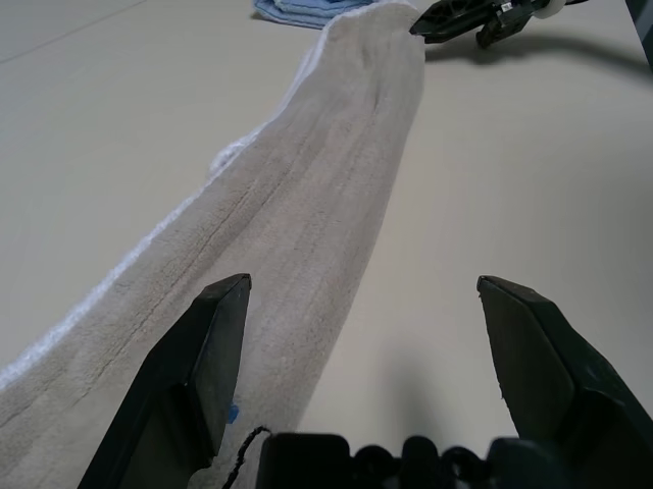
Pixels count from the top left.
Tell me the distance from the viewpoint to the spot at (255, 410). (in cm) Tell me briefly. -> Estimated at 16.1 cm.
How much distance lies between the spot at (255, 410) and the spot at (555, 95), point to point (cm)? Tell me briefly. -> Around 37.3 cm.
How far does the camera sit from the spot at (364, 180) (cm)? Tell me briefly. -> Somewhere near 26.6 cm.
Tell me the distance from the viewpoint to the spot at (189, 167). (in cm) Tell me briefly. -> Close to 27.9 cm.
